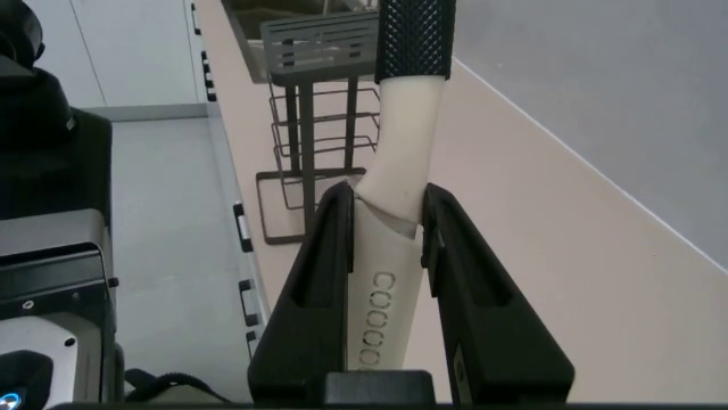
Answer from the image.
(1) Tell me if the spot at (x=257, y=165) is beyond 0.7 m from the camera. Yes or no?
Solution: No
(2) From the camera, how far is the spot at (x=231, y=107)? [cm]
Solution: Roughly 59.4 cm
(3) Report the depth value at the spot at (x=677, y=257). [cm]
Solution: Roughly 46.4 cm
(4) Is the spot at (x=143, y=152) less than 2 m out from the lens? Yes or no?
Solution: Yes
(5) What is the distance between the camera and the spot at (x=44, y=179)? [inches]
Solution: Roughly 16.2 in
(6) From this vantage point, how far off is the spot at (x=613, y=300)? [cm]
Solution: Roughly 40.8 cm
